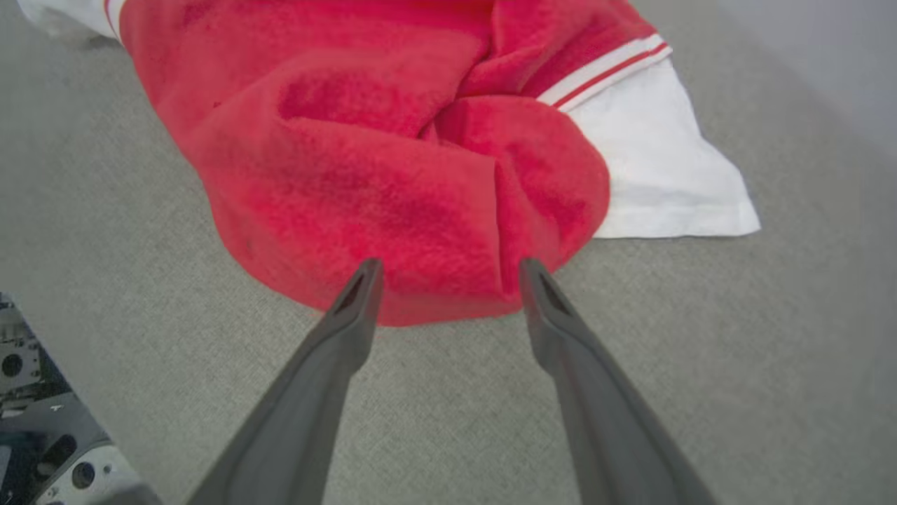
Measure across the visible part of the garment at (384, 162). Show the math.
Physical size ≈ 27.4 cm
Edges: (191, 162), (727, 162)
Size in pixels = 727 − 191 = 536 px
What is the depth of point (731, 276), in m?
0.186
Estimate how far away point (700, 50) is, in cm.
22.6
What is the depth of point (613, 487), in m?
0.054
